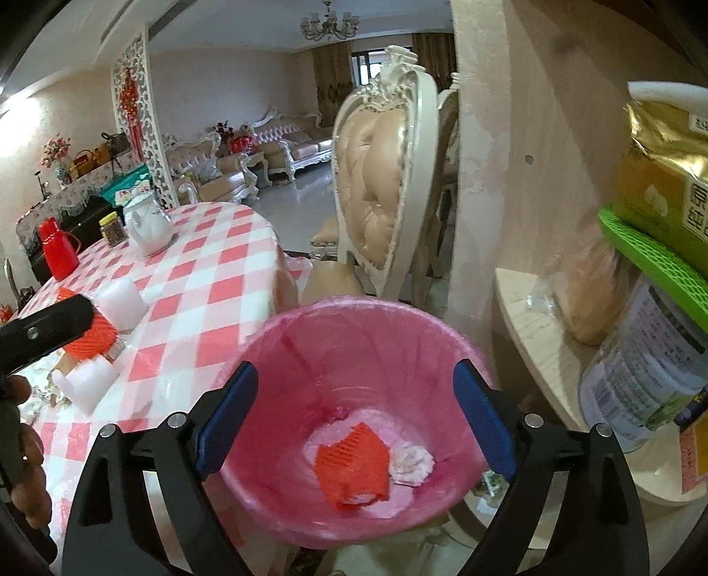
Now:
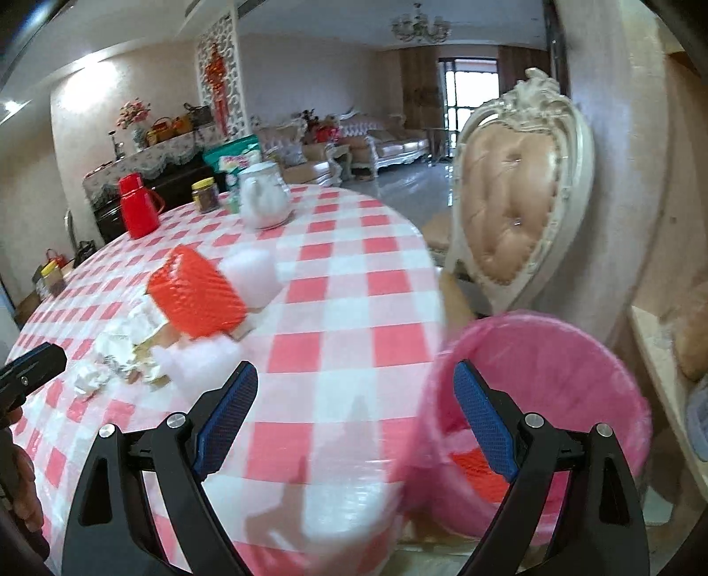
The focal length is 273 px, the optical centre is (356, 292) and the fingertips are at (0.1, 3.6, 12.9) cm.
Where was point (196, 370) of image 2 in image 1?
[80, 385]
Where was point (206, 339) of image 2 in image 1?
[89, 361]
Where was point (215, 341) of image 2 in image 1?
[94, 362]
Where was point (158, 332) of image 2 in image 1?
[61, 360]
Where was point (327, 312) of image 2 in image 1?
[173, 324]
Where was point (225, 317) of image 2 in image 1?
[100, 340]
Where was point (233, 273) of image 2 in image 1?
[103, 304]
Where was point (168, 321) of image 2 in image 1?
[64, 351]
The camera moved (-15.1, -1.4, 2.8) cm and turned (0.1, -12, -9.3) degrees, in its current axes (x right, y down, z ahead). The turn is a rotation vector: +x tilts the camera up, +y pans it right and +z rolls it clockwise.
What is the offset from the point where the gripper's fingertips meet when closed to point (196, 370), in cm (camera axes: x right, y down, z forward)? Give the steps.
In image 1: (80, 385)
Lens distortion: too large to triangulate
Estimated depth ≈ 22.7 cm
Right of the camera ≈ -15.8 cm
Down from the camera ≈ 7.6 cm
From the fingertips = (right, down, depth) - fingertips = (-15.8, 7.6, 22.7) - (0.1, 3.6, 12.9) = (-15.9, 4.0, 9.8) cm
Between the fingers? no
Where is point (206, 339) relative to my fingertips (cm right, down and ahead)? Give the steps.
In image 1: (89, 361)
Lens distortion: too large to triangulate
Estimated depth ≈ 26.8 cm
Right of the camera ≈ -16.7 cm
Down from the camera ≈ 5.2 cm
From the fingertips = (right, down, depth) - fingertips = (-16.7, 5.2, 26.8) - (0.1, 3.6, 12.9) = (-16.8, 1.6, 13.9) cm
Between the fingers? no
